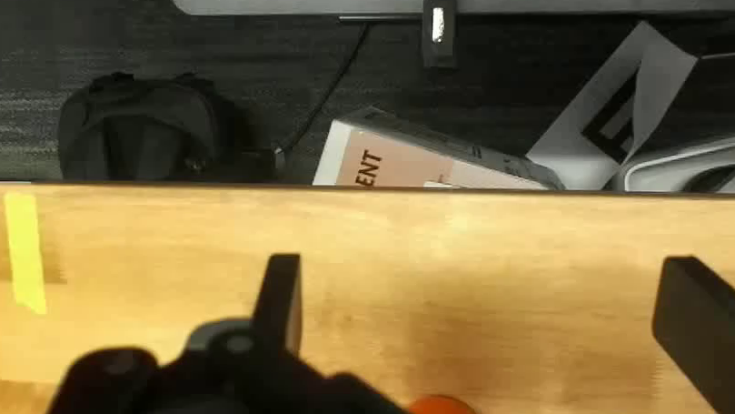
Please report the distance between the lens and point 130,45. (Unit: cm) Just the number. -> 121.2
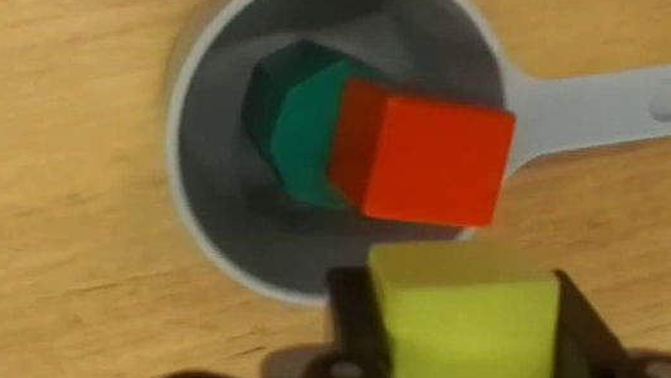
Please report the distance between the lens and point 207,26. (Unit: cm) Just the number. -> 20.9
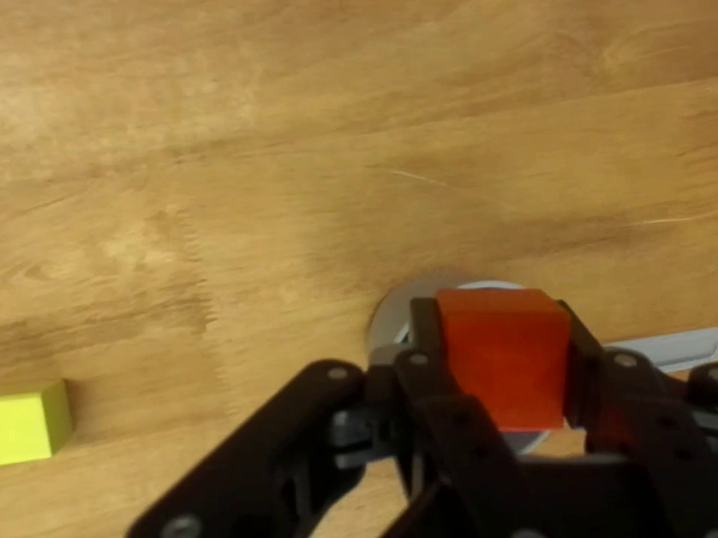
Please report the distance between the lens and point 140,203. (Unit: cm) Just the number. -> 24.2
